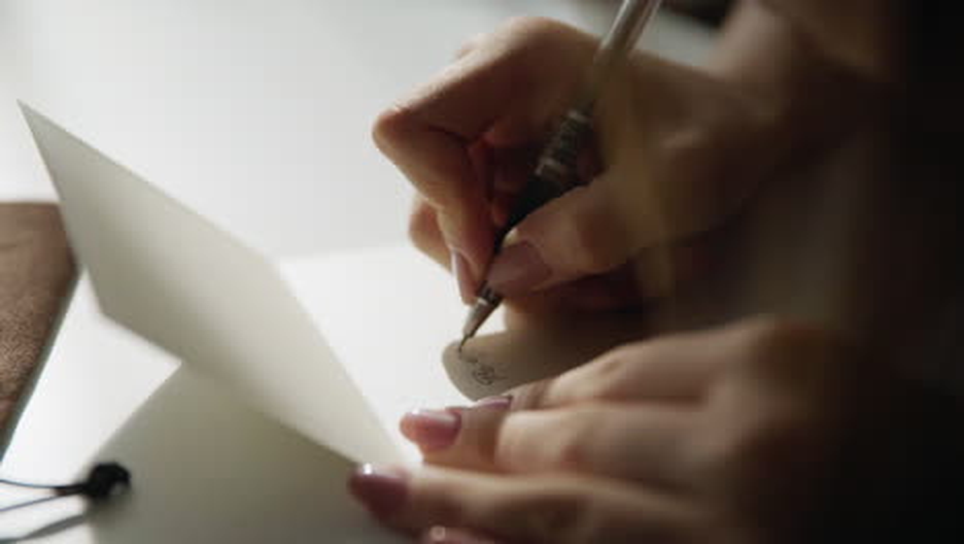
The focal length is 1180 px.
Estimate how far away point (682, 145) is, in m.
0.308
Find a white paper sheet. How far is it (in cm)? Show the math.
Pixel: (202, 297)
Edges: (25, 116), (400, 458)
Apparent size = sqrt((400 - 25)**2 + (458 - 116)**2) = 508 px
Physical size ~ 12.0 cm
Depth = focal length * physical size / apparent size = 1180 * 12.0 / 508 = 27.9 cm
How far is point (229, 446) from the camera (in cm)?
26.9
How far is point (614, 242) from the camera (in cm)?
30.4
